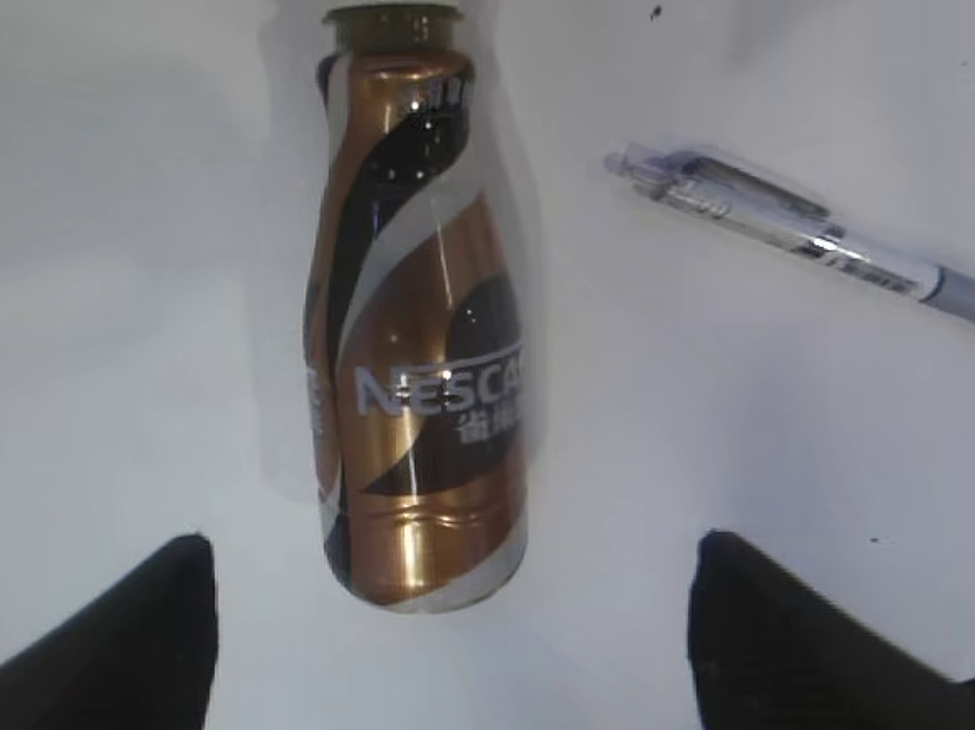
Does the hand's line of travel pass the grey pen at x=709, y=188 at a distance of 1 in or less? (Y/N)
N
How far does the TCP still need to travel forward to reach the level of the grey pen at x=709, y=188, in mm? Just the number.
128
